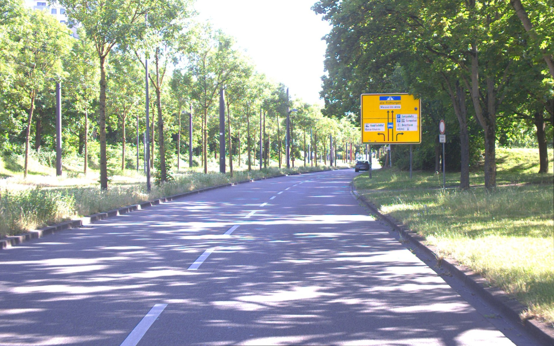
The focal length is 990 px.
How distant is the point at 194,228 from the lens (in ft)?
67.1

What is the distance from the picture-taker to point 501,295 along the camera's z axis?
388 inches

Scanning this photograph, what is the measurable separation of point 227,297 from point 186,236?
829 centimetres

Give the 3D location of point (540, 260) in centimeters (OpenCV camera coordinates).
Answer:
(330, 113, 1232)

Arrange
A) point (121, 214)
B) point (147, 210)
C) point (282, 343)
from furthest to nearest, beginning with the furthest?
point (147, 210) → point (121, 214) → point (282, 343)

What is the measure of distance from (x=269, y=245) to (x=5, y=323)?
326 inches

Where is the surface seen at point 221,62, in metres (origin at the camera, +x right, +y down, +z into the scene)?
(-2.78, -5.53, 51.24)

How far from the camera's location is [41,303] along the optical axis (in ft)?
33.3

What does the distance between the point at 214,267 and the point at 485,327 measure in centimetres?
526

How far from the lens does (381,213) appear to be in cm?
2681

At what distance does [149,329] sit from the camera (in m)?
8.65

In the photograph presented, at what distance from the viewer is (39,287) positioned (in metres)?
11.2

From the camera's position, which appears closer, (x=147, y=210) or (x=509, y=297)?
(x=509, y=297)

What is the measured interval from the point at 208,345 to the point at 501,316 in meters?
3.04

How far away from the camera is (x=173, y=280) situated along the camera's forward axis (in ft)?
39.0

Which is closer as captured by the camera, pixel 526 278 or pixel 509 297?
pixel 509 297

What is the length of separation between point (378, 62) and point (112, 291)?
73.8ft

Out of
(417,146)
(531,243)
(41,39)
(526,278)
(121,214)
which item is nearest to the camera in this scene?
(526,278)

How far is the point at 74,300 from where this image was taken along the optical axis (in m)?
10.5

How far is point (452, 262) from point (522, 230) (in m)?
4.60

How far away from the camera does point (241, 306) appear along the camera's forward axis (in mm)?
9983

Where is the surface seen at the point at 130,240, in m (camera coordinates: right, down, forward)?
(-2.60, 1.27, 17.81)

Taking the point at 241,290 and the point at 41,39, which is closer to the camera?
the point at 241,290
